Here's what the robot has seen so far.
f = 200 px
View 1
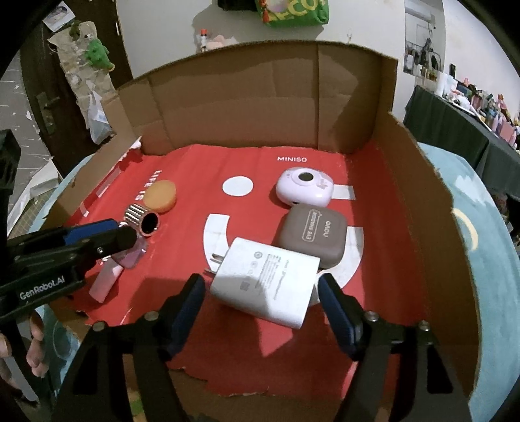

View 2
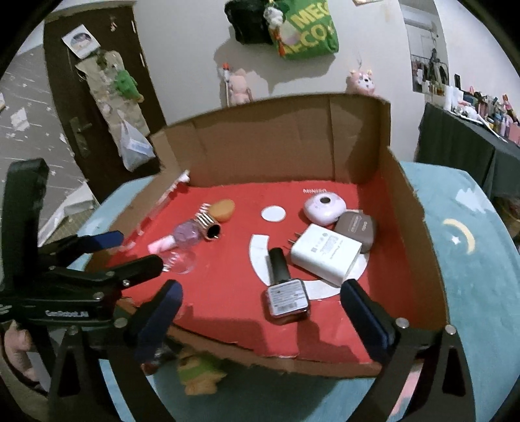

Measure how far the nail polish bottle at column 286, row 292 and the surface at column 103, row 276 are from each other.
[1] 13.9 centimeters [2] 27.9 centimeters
1

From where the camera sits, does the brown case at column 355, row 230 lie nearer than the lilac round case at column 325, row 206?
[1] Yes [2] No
1

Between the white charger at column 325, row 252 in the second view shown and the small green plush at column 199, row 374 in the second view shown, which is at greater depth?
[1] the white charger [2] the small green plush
1

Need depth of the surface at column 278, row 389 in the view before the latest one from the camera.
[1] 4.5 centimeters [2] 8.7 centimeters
2

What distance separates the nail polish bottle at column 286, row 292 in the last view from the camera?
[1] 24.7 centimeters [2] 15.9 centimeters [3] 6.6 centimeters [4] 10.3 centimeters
2

